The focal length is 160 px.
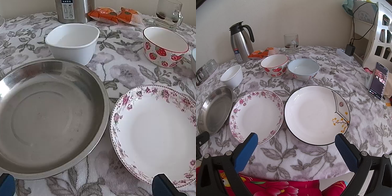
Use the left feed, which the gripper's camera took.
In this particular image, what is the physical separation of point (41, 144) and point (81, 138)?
2.52 inches

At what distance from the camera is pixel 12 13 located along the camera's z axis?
0.58 m

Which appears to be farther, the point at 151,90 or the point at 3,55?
the point at 3,55

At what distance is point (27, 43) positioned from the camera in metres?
0.42

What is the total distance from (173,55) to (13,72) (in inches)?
13.07

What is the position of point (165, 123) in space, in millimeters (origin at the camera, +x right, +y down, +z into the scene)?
(117, 40, 263)

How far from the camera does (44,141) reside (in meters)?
0.24

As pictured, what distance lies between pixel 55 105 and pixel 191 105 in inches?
9.86

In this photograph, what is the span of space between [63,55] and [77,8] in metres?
0.23

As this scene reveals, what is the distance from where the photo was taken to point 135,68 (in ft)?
1.15

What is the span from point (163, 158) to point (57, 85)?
0.23m

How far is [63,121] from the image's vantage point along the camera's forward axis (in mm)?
264

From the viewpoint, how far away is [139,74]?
1.113ft

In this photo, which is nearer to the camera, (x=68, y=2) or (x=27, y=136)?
(x=27, y=136)

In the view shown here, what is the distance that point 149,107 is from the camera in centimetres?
28.2

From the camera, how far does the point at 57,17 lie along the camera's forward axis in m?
0.53

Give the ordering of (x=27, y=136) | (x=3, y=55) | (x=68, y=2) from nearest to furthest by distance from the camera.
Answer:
(x=27, y=136)
(x=3, y=55)
(x=68, y=2)

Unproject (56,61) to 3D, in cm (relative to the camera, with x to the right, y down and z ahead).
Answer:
(-8.0, -7.5, 31.0)

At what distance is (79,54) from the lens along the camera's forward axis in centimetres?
31.3

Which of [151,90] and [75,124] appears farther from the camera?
[151,90]

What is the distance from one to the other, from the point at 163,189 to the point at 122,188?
0.13m

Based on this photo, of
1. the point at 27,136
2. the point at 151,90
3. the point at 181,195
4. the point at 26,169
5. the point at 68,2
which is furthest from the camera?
the point at 68,2

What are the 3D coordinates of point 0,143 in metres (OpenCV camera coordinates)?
(-0.167, 0.073, 0.234)
